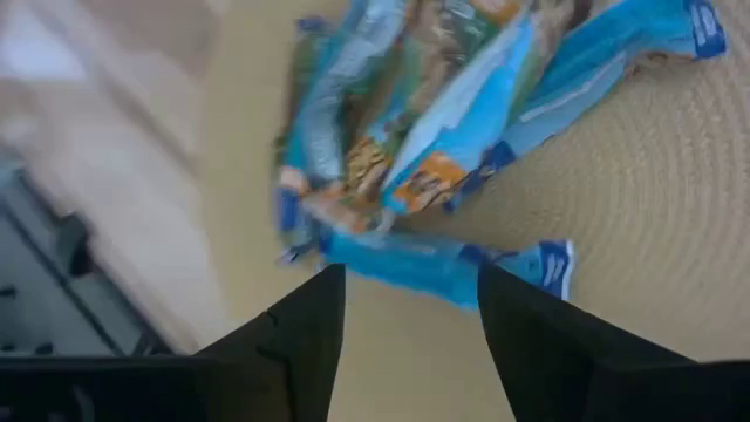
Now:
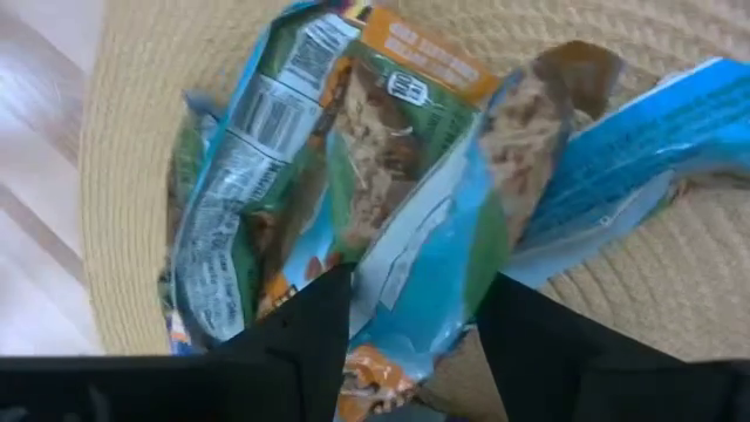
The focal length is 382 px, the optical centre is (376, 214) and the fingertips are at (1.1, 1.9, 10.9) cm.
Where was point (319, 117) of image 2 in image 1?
[401, 27]
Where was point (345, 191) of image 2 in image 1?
[414, 77]
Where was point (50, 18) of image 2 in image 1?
out of view
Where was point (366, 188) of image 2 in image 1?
[427, 74]
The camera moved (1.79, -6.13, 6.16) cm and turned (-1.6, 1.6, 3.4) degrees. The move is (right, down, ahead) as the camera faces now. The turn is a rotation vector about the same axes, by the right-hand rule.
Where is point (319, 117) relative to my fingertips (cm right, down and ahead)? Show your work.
In image 1: (401, 27)
Lens distortion: small
Without the rotation = (401, 27) rotated by (1.6, -1.6, -3.4) degrees = (379, 13)
Parallax in y = 13 − 117 = -104 px
Pixels from centre = 13 − 214 = -201 px
Depth = (focal length × move down − pixels from centre × move ahead) ÷ parallax = (382 × (-6.13) − (-201) × 6.16) ÷ (-104) = (-2341.66 − (-1238.16)) ÷ (-104) = -1103.5 ÷ (-104) = 10.6 cm
Right of the camera = (x − centre x) × depth ÷ focal length = (319 − 376) × 10.6 ÷ 382 = -1.6 cm
Down from the camera = (y − centre y) × depth ÷ focal length = (117 − 214) × 10.6 ÷ 382 = -2.7 cm
From the fingertips = (right, down, depth) − fingertips = (-1.6, -2.7, 10.6) − (1.1, 1.9, 10.9) = (-2.7, -4.6, -0.3) cm
Between the fingers? no
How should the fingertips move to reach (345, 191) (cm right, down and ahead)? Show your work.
In image 1: (414, 77)
Lens distortion: small
Without the rotation = (414, 77) rotated by (1.6, -1.6, -3.4) degrees = (395, 63)
Parallax in y = 63 − 191 = -128 px
Pixels from centre = 63 − 214 = -151 px
Depth = (focal length × move down − pixels from centre × move ahead) ÷ parallax = (382 × (-6.13) − (-151) × 6.16) ÷ (-128) = (-2341.66 − (-930.16)) ÷ (-128) = -1411.5 ÷ (-128) = 11.0 cm
Right of the camera = (x − centre x) × depth ÷ focal length = (345 − 376) × 11.0 ÷ 382 = -0.9 cm
Down from the camera = (y − centre y) × depth ÷ focal length = (191 − 214) × 11.0 ÷ 382 = -0.7 cm
From the fingertips = (right, down, depth) − fingertips = (-0.9, -0.7, 11.0) − (1.1, 1.9, 10.9) = (-2.0, -2.6, 0.1) cm
Between the fingers? no
